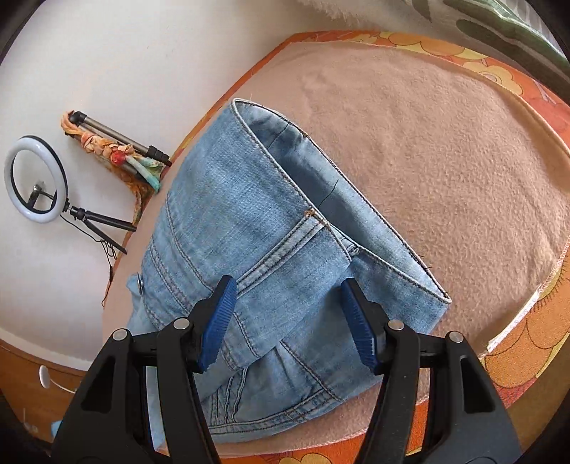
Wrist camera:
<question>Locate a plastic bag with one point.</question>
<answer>I don't see the plastic bag anywhere in the frame.</answer>
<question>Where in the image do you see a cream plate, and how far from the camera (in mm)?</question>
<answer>The camera can't see the cream plate from here.</answer>
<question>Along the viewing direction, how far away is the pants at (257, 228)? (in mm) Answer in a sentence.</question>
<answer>It's about 121 mm away.</answer>
